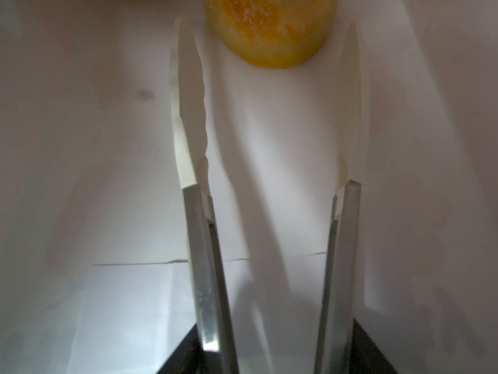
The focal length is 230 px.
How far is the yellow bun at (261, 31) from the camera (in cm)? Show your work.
True span ≈ 7.0 cm
Endpoints: (215, 31), (328, 31)
Span in pixels = 328 - 215 = 113 px
Distance = focal length · true span / span in pixels = 230 · 7.0 / 113 = 14.2 cm
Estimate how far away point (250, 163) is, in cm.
14.8
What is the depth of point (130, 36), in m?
0.158
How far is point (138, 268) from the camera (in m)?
0.138
